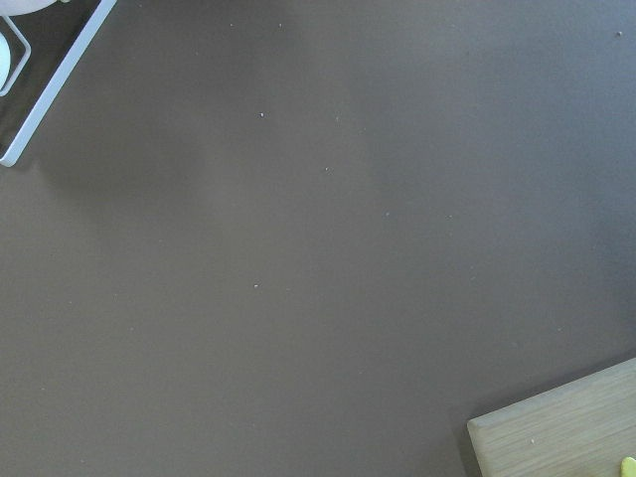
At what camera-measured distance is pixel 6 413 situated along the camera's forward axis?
0.319 metres

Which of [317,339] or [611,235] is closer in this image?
[317,339]

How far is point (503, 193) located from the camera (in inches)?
15.12

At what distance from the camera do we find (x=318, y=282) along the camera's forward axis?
0.356 m

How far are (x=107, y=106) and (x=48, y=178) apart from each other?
0.229 ft

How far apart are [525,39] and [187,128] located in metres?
0.301

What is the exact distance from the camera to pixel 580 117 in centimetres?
40.2

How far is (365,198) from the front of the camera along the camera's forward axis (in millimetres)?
369

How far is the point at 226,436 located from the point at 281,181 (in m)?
0.194

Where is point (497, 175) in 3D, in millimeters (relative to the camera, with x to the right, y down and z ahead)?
(149, -55, 385)

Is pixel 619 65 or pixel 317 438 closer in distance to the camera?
pixel 317 438

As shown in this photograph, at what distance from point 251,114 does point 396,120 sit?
11.8 cm

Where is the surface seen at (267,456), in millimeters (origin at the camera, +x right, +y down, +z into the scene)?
(-37, 157, 336)

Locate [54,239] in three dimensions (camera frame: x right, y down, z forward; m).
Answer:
(-0.193, -0.001, 0.338)

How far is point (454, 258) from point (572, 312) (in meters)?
0.108

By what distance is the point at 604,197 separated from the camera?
395mm

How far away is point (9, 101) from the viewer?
344 millimetres

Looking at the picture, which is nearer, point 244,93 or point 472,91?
point 244,93

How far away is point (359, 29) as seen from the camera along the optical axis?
388 mm

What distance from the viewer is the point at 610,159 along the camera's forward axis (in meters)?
0.400

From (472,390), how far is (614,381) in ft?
0.363
